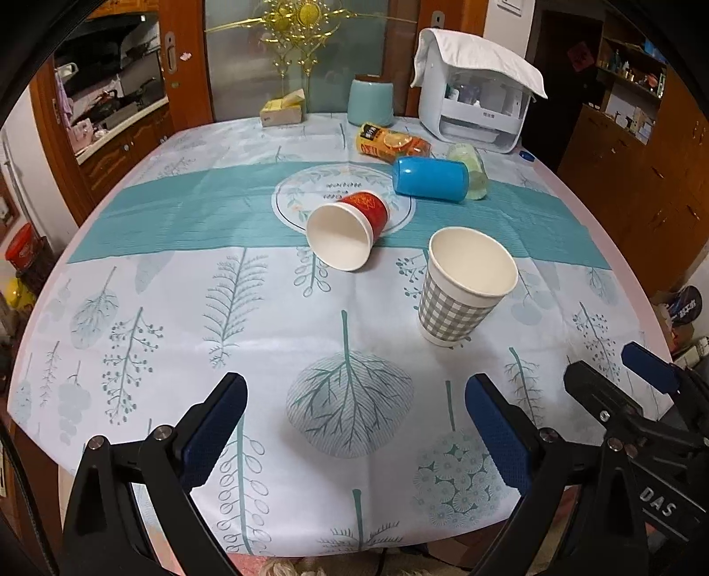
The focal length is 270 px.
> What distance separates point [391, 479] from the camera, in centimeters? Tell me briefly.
17 centimeters.
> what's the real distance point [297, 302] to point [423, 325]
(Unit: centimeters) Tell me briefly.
roughly 12 centimeters
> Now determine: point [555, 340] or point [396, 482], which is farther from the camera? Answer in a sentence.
Point [555, 340] is further.
